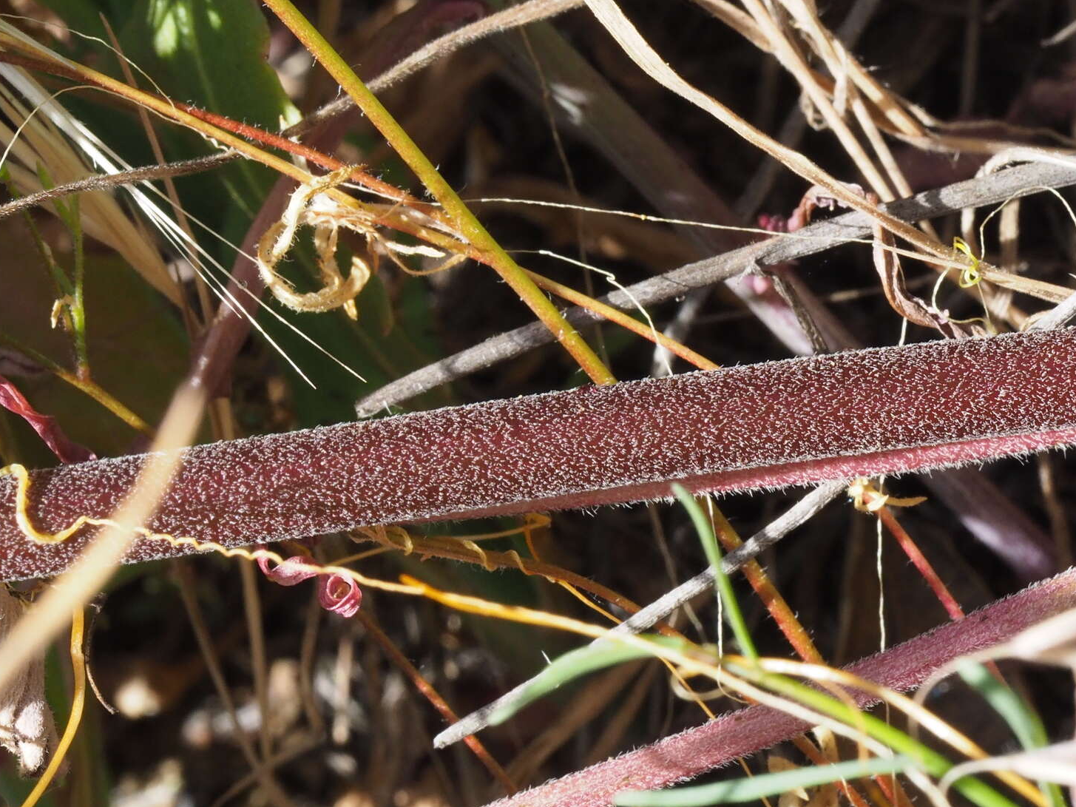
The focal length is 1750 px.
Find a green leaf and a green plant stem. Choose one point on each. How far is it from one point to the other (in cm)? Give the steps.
Green leaf: at (761, 783), depth ≈ 11.7 cm
Green plant stem: at (719, 569), depth ≈ 11.2 cm
Gap across the image ≈ 1.5 cm
Depth gap = 11.7 − 11.2 = 0.5 cm
Distance = √(gap across the image² + depth gap²) = √(1.5² + 0.5²) = 1.6 cm
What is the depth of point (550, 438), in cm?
13.0
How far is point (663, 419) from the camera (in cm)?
13.1
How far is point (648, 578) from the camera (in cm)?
19.6
